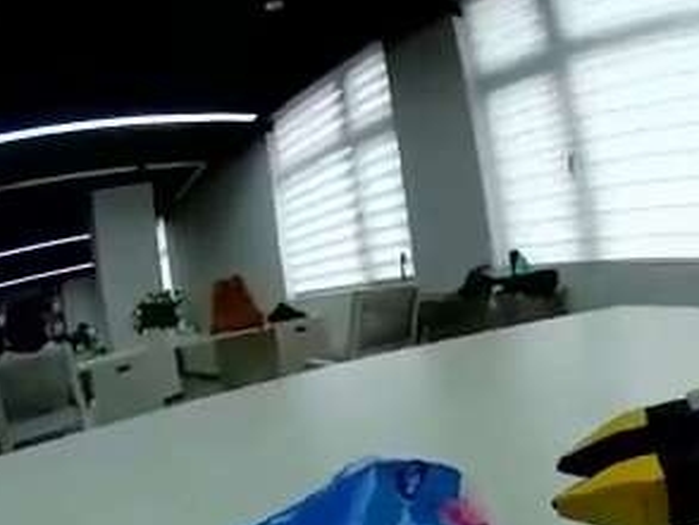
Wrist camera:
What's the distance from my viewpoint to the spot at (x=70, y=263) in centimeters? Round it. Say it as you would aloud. Five hundred forty-two centimetres.
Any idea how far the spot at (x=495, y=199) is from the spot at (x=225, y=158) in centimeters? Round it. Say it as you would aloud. Three hundred ninety-two centimetres.
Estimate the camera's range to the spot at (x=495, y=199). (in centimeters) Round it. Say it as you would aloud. Three hundred two centimetres.
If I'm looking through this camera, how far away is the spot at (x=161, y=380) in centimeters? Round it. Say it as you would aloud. Three hundred ten centimetres.
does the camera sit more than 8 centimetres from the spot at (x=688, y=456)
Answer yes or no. Yes.
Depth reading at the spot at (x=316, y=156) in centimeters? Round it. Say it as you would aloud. Four hundred sixty-eight centimetres.
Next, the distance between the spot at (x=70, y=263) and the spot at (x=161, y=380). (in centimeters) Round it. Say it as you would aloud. Three hundred twenty-four centimetres.
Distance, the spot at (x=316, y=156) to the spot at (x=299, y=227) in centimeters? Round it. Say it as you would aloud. Seventy-three centimetres.
